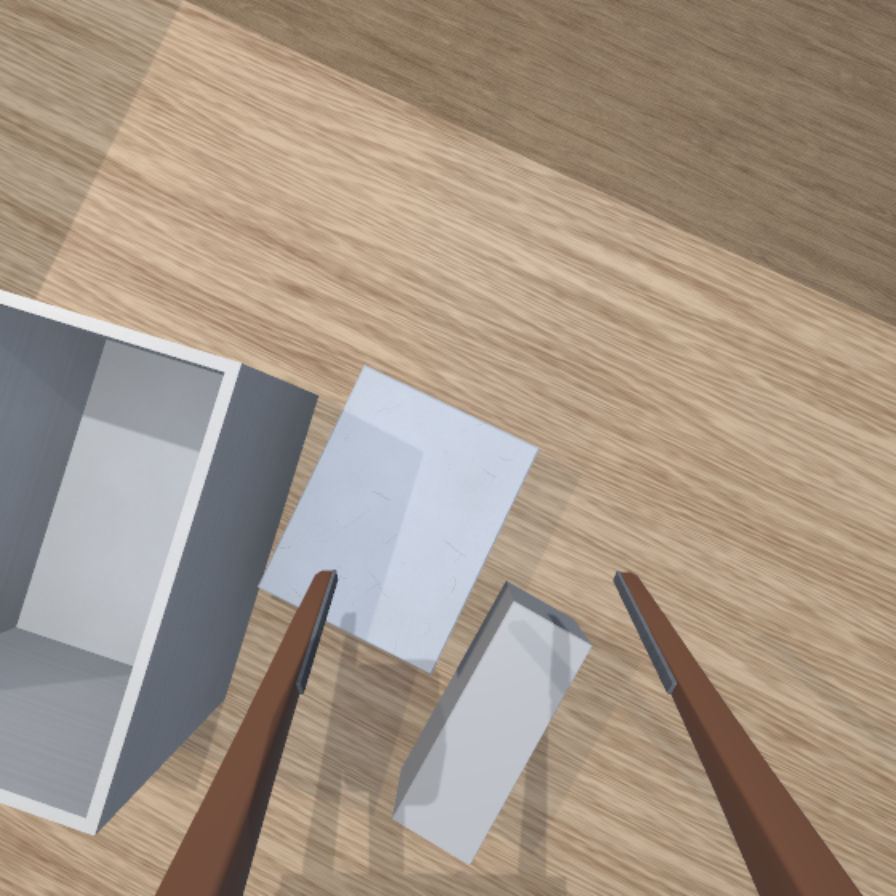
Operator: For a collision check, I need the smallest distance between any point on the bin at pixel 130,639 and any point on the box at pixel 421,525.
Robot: Around 7 millimeters.
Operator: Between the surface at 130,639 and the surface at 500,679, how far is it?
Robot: Around 169 millimeters.
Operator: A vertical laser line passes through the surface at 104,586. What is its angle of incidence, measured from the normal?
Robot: Around 0°.
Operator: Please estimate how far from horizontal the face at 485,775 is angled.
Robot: Around 0°.
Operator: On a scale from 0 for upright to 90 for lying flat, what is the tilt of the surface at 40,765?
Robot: Around 0°.
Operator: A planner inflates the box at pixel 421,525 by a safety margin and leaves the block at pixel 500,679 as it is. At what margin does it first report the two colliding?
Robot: Around 13 millimeters.
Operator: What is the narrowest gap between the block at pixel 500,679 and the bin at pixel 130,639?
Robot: Around 88 millimeters.
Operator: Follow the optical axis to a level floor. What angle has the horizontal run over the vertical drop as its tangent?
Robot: Around 2°.
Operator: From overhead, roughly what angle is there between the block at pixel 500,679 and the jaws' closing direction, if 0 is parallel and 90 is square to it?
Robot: Around 61°.
